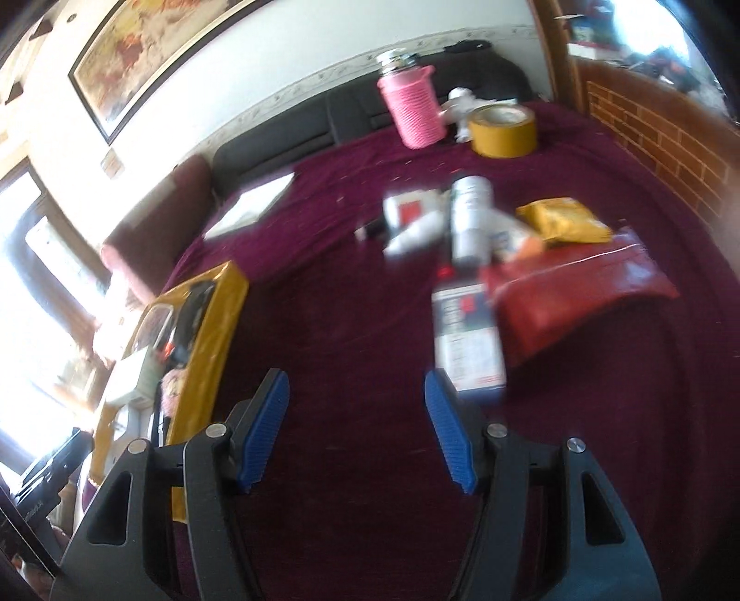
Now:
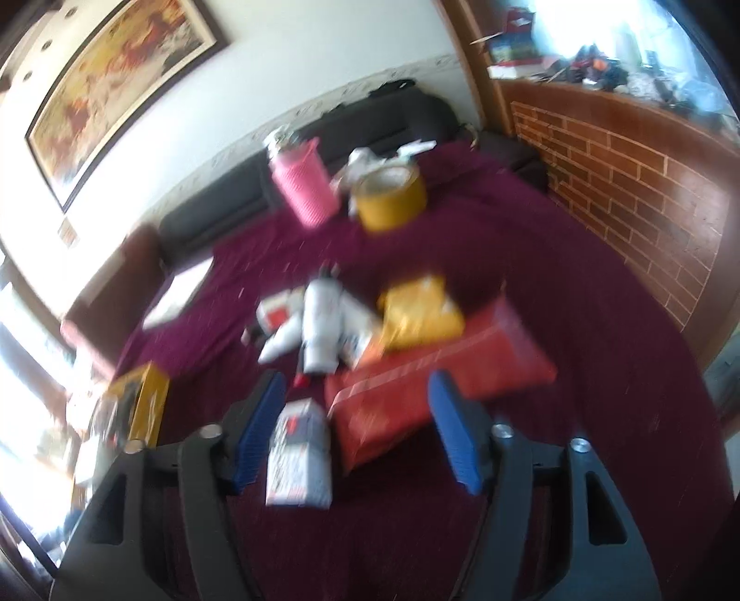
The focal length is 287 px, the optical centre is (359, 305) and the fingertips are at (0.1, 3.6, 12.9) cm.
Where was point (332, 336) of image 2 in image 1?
[486, 230]
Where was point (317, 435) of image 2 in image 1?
[492, 319]
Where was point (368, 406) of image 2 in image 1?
[542, 294]
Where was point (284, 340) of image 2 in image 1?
[420, 233]
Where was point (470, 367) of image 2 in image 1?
[620, 273]
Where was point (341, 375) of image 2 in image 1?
[497, 266]
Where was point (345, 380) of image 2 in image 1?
[508, 270]
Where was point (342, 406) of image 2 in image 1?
[513, 293]
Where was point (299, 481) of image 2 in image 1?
[490, 363]
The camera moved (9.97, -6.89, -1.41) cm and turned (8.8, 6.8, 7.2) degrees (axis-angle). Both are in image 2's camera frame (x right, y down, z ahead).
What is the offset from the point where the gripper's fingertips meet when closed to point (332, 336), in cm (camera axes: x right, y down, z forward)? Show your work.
In image 1: (486, 230)
Lens distortion: too large to triangulate
Estimated depth ≈ 25.2 cm
Right of the camera = (x − centre x) × depth ÷ focal length = (332 − 359) × 25.2 ÷ 287 = -2.4 cm
Down from the camera = (y − centre y) × depth ÷ focal length = (336 − 305) × 25.2 ÷ 287 = 2.7 cm
From the fingertips = (right, down, depth) − fingertips = (-2.4, 2.7, 25.2) − (0.1, 3.6, 12.9) = (-2.5, -0.9, 12.3) cm
Is that point where the fingertips would close? no
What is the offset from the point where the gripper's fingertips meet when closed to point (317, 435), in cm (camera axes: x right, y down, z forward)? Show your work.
In image 1: (492, 319)
Lens distortion: too large to triangulate
Estimated depth ≈ 19.7 cm
Right of the camera ≈ -3.1 cm
Down from the camera ≈ 9.7 cm
From the fingertips = (right, down, depth) − fingertips = (-3.1, 9.7, 19.7) − (0.1, 3.6, 12.9) = (-3.2, 6.1, 6.8) cm
Is that point where the fingertips would close? no
